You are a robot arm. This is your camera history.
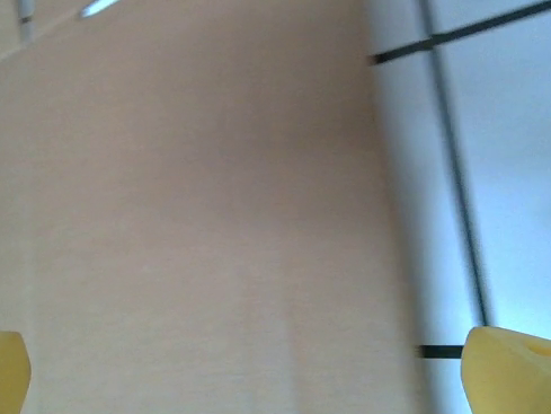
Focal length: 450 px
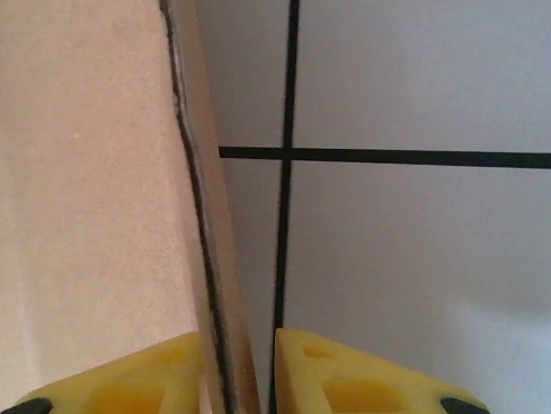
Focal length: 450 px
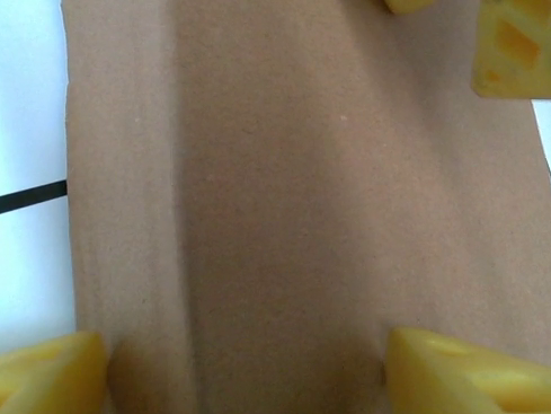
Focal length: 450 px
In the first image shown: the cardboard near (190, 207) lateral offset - Left: 2 cm.
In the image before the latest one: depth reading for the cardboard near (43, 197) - 20 cm.
